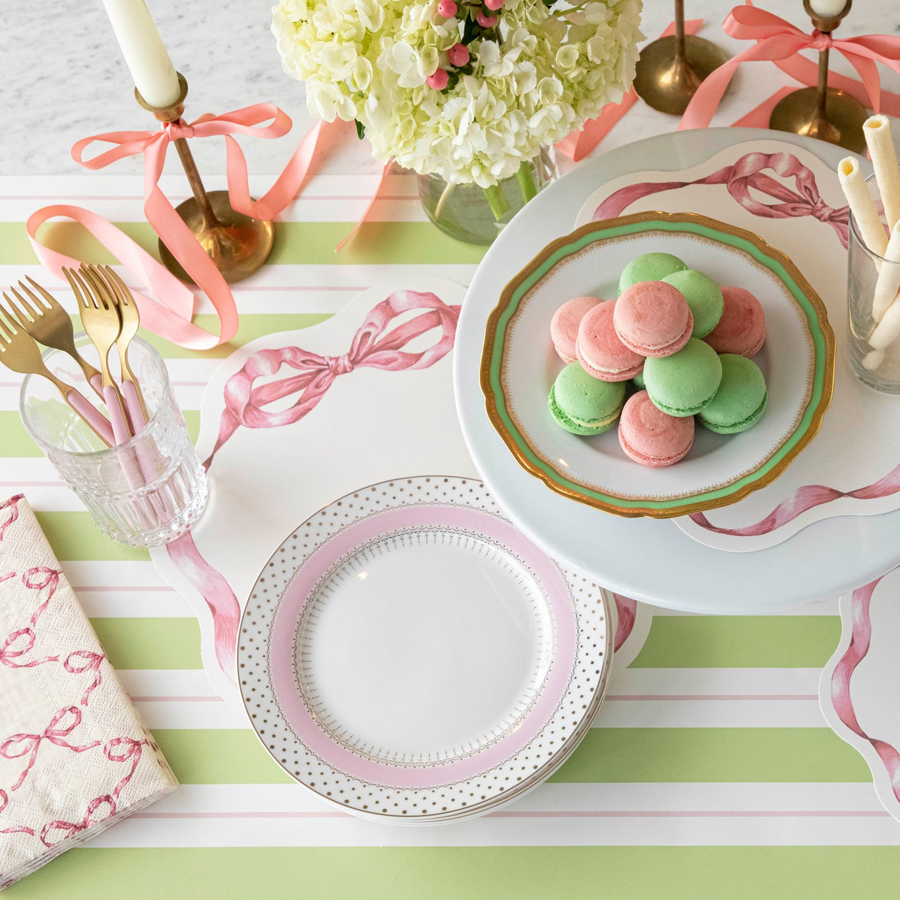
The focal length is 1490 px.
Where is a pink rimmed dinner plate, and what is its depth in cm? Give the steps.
Location: (421, 655)
Opposite edges: (240, 635), (608, 673)
Size in pixels = sqrt((608 - 240)^2 + (673 - 635)^2) = 370 px
Real size: about 20.6 cm
Depth = focal length * real size / size in pixels = 1490 * 20.6 / 370 = 83.0 cm
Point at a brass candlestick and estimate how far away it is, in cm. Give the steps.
Location: (213, 214)
Opposite edges: (136, 88), (242, 277)
Size in pixels = sqrt((242 - 136)^2 + (277 - 88)^2) = 217 px
Real size: about 14.4 cm
Depth = focal length * real size / size in pixels = 1490 * 14.4 / 217 = 98.9 cm
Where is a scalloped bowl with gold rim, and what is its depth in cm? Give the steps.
Location: (710, 453)
Opposite edges: (480, 372), (831, 364)
Size in pixels = sqrt((831 - 480)^2 + (372 - 364)^2) = 351 px
Real size: about 18.6 cm
Depth = focal length * real size / size in pixels = 1490 * 18.6 / 351 = 79.0 cm
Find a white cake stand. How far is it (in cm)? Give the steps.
Location: (651, 542)
Opposite edges: (529, 204), (738, 610)
Size in pixels = sqrt((738 - 529)^2 + (610 - 204)^2) = 457 px
Real size: about 24.1 cm
Depth = focal length * real size / size in pixels = 1490 * 24.1 / 457 = 78.6 cm
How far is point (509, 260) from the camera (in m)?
0.856
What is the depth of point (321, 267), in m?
0.980
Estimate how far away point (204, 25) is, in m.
1.088
